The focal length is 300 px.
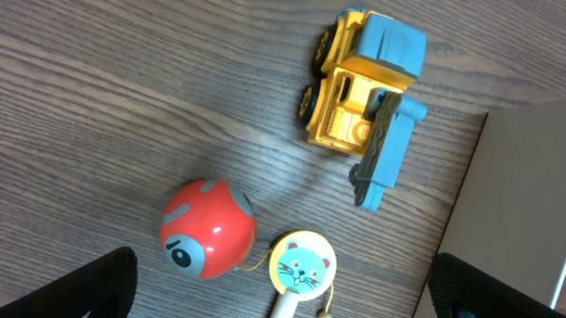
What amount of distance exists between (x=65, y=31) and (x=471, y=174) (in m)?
0.321

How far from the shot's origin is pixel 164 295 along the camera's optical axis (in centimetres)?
21.3

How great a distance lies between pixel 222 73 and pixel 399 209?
17.2 centimetres

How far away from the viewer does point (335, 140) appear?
0.182 m

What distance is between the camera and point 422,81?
243 millimetres

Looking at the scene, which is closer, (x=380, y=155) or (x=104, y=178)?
(x=380, y=155)

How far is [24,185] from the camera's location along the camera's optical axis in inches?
7.84

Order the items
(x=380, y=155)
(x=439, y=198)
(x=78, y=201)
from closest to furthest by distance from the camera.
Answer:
(x=380, y=155), (x=78, y=201), (x=439, y=198)

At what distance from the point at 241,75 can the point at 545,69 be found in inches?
10.44

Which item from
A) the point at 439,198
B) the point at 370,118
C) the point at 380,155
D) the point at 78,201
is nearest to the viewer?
the point at 380,155

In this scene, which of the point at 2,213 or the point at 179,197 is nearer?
the point at 179,197

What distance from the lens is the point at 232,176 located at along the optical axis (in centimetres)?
22.0

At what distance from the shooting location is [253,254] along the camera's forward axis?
222 millimetres

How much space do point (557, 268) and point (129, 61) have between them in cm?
29.4

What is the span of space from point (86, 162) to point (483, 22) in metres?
0.330

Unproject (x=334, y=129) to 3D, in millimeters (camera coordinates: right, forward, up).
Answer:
(30, 175, 17)

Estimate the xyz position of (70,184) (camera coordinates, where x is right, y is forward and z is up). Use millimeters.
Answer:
(-143, 203, -17)

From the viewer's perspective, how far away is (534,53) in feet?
0.849

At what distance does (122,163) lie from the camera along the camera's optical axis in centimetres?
20.8

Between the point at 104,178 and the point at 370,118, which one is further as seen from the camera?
the point at 104,178

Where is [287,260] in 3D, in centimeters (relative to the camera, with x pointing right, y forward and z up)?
(0.3, 21.6, -7.2)

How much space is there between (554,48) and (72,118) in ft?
1.293

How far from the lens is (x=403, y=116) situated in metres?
0.154
